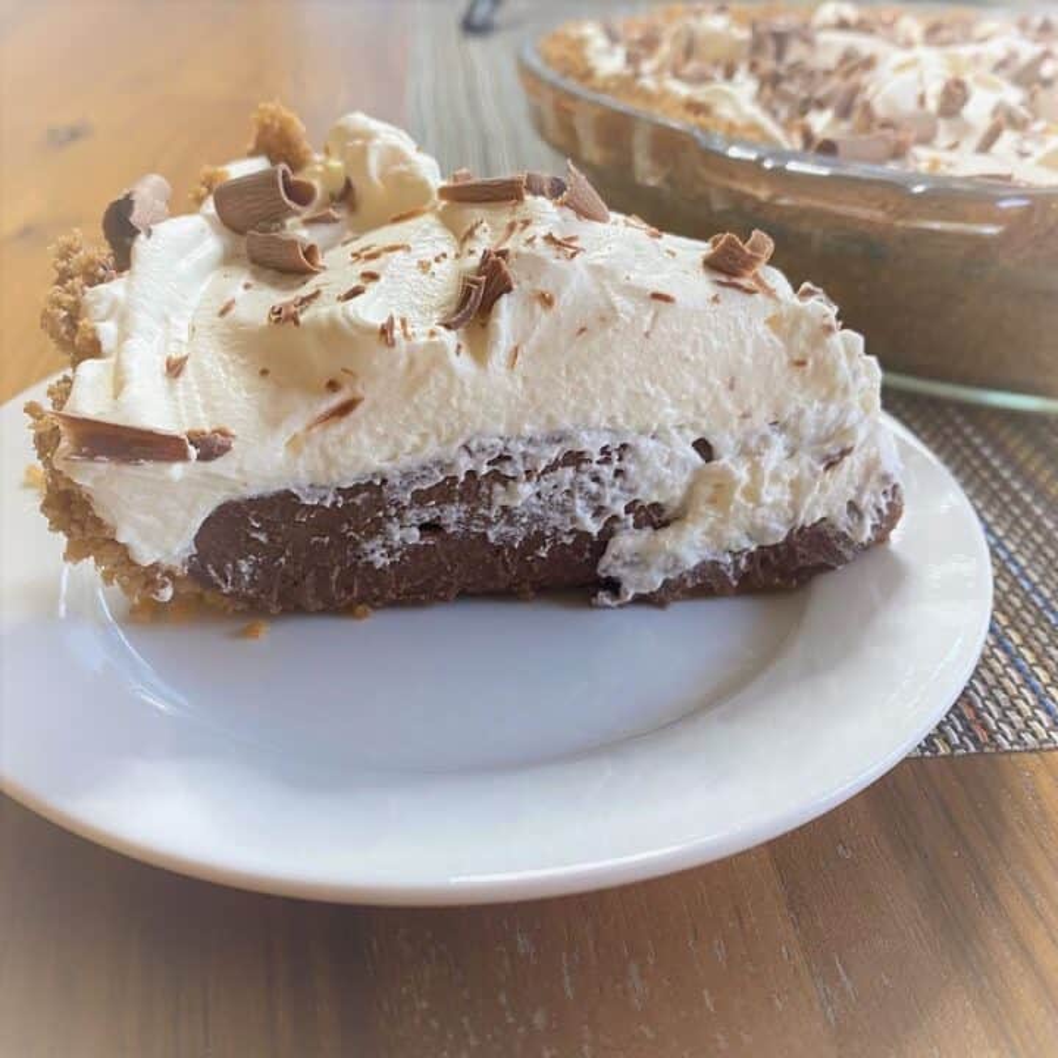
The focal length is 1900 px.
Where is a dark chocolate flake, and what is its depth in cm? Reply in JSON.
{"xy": [135, 216], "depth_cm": 28.7}
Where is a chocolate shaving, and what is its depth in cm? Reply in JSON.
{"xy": [119, 441], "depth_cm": 25.1}
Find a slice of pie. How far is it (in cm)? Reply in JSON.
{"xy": [447, 393], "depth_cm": 26.5}
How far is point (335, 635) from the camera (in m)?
0.27
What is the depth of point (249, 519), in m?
0.27
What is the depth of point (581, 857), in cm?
22.5
